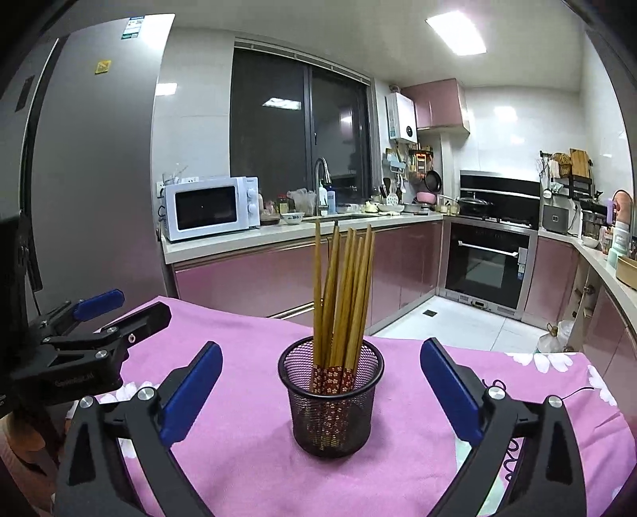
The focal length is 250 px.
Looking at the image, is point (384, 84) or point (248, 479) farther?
point (384, 84)

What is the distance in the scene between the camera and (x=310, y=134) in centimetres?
163.7

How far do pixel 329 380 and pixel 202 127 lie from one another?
1.435m

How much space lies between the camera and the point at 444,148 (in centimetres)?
203.2

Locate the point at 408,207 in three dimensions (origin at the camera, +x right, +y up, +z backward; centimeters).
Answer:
(75.6, 58.5, -193.0)

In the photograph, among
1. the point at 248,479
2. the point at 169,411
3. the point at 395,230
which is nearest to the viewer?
the point at 169,411

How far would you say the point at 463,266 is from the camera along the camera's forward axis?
6.071 feet

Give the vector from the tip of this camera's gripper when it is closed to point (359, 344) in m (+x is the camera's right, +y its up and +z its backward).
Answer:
(0.034, -0.023, -0.077)

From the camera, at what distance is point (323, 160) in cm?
139.5

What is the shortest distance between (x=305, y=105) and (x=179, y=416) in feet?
6.574

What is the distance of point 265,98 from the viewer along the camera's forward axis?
52.12 inches

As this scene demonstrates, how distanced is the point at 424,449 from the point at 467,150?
2.631 m

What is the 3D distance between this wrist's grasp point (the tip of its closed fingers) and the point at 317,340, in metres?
0.078

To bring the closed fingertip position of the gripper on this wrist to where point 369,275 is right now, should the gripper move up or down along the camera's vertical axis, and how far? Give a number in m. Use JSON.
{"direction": "up", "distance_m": 0.037}

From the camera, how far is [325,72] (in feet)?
5.146

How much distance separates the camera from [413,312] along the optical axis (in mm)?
1840

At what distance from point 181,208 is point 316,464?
0.989 m

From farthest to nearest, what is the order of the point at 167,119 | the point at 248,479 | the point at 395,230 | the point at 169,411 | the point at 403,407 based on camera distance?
the point at 395,230 > the point at 167,119 > the point at 403,407 > the point at 248,479 > the point at 169,411

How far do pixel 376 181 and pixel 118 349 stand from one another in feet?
7.518

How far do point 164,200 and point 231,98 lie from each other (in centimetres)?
88.7

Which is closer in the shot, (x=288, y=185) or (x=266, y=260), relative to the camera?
(x=266, y=260)

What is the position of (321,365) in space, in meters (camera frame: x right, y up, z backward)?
(0.002, -0.076, -0.200)

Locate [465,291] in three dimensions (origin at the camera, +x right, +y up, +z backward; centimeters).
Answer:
(128.7, -13.0, -188.1)

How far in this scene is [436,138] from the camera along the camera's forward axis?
208.3 centimetres

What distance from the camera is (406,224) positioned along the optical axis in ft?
5.064

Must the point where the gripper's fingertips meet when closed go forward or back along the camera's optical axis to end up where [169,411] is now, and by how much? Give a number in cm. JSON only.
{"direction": "back", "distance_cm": 6.8}

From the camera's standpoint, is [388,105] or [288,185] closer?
[288,185]
